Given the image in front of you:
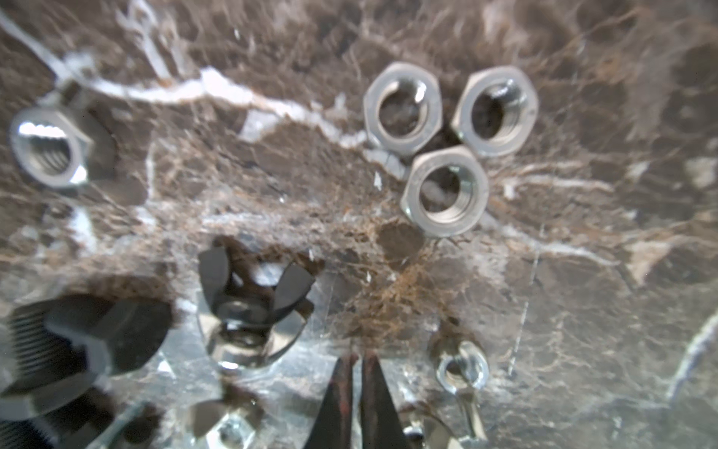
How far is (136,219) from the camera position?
0.09 m

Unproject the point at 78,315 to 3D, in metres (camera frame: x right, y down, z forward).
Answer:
(-0.095, 0.029, 0.086)

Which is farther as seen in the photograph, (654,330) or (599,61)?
(654,330)

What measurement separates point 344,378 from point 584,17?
0.394 ft

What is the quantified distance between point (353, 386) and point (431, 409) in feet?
0.11

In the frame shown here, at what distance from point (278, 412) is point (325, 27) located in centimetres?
13.6

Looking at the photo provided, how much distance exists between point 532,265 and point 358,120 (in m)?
0.08

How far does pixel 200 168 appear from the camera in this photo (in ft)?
0.28

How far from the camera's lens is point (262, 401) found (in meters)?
0.11

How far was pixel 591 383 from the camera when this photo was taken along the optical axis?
10.3 cm

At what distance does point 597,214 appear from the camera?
0.09 metres

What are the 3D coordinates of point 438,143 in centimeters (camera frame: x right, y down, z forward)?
(2.4, -2.3, 7.9)

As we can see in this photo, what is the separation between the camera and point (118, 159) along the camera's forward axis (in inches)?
3.32

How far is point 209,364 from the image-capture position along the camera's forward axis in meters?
0.10

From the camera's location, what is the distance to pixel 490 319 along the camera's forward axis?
9.6 centimetres

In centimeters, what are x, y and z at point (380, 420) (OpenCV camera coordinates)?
(0.5, 4.6, 6.5)

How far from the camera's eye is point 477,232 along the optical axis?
0.09m

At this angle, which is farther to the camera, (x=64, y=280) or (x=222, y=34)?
(x=64, y=280)

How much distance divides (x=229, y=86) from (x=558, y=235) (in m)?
0.12

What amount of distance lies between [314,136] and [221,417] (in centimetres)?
11.2

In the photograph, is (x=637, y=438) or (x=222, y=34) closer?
(x=222, y=34)
